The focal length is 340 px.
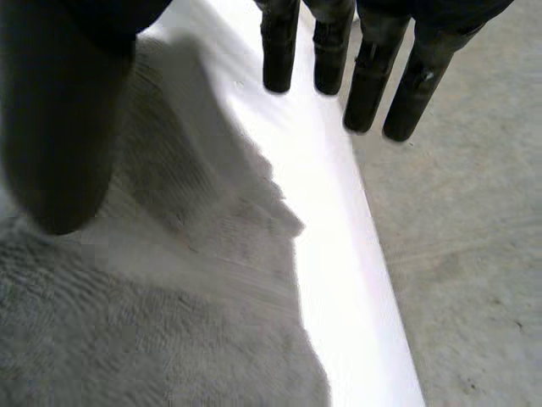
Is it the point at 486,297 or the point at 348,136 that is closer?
the point at 486,297

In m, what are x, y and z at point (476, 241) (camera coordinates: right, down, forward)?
(0.350, 0.068, 0.557)

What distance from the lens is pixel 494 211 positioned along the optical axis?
1.807 feet

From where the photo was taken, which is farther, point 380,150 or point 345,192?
point 380,150

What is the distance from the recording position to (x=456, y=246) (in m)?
0.571

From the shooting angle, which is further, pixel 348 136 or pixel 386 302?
pixel 348 136

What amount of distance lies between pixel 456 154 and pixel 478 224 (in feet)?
0.435

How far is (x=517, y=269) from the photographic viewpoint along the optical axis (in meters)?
0.516

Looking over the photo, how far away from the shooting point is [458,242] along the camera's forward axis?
57.1 cm

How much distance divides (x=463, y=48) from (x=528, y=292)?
459 millimetres

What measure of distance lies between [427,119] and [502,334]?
1.301ft

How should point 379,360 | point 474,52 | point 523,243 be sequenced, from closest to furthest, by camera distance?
point 379,360
point 523,243
point 474,52

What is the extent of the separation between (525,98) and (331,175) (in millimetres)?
371

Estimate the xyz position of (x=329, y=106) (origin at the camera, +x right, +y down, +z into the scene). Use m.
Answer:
(0.126, -0.192, 0.679)

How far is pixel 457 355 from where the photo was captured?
533 mm

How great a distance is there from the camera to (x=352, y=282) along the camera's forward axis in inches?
17.23

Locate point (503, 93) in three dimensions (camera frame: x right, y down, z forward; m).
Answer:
(0.418, -0.190, 0.586)

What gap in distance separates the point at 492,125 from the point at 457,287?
0.949ft

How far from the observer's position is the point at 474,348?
52.3 centimetres

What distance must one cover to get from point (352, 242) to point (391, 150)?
276 mm

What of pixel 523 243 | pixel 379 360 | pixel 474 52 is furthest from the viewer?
pixel 474 52

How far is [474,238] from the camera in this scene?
559mm

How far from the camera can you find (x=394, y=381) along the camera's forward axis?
447 millimetres
